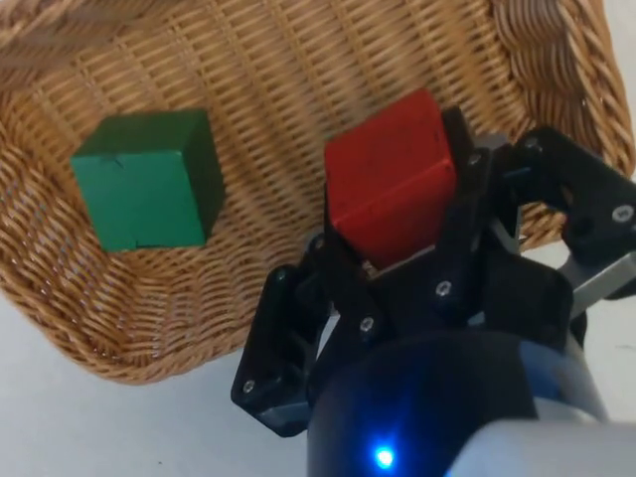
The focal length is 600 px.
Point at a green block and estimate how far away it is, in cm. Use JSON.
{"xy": [150, 179], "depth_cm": 26.6}
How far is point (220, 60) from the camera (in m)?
0.290
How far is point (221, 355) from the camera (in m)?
0.327
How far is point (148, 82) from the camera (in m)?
0.297
